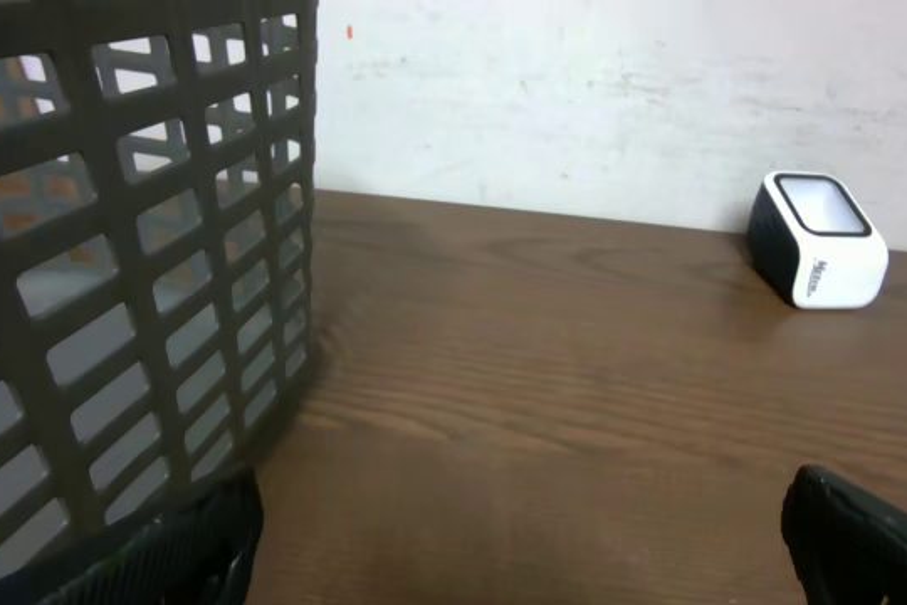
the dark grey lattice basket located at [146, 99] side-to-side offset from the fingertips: left 10.1 centimetres
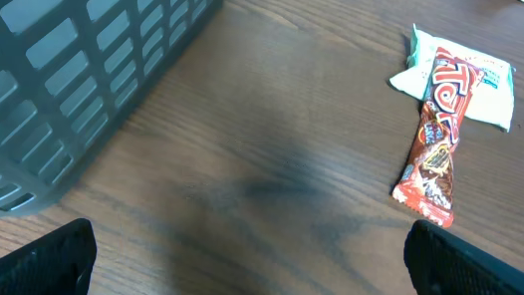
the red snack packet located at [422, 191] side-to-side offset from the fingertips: right 15.0 centimetres
